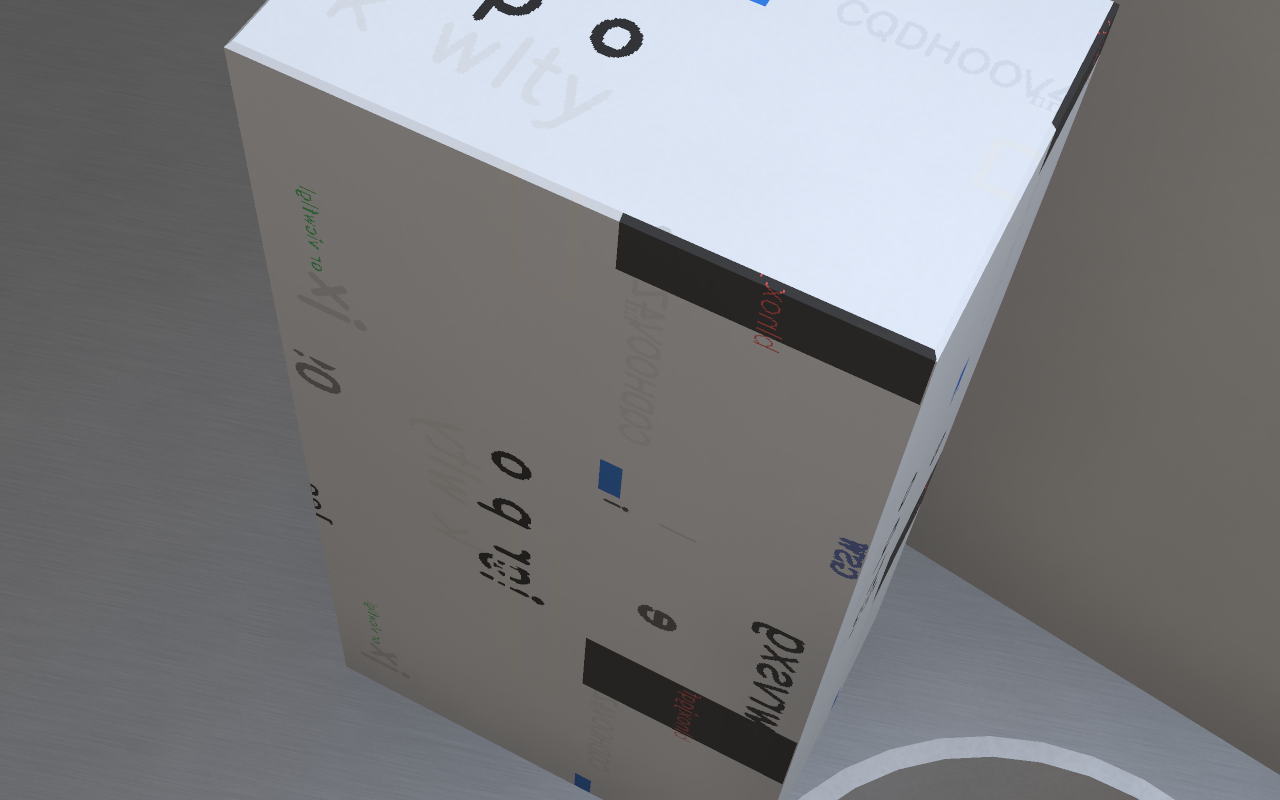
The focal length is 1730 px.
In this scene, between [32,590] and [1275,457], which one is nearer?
[1275,457]

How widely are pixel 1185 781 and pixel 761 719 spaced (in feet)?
0.400

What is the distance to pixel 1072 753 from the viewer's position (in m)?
0.238

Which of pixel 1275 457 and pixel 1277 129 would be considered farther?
pixel 1275 457

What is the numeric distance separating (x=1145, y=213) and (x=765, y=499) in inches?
3.44

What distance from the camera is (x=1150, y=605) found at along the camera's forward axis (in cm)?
34.2

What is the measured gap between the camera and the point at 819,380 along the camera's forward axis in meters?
0.201

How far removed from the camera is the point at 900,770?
9.26 inches

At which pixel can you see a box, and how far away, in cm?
[638,340], 21.3 cm

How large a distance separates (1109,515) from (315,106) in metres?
0.187

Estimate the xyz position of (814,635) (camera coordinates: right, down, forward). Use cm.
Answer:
(2.5, 3.4, 24.9)

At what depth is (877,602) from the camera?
0.339 m

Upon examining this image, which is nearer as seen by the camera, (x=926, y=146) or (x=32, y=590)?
(x=926, y=146)

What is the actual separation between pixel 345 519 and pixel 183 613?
3.20 inches

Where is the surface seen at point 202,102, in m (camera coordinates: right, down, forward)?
(-0.111, -0.076, 0.439)

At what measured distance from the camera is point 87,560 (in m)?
0.367

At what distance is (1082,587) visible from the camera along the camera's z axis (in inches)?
13.87

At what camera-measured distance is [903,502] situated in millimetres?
257
